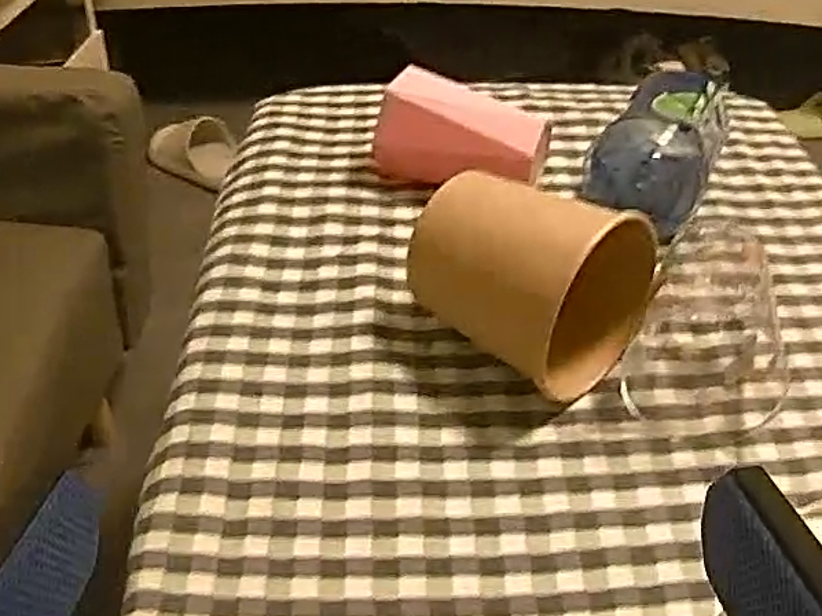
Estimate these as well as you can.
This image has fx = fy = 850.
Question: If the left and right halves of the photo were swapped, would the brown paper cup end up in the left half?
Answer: yes

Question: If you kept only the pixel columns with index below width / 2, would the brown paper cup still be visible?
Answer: no

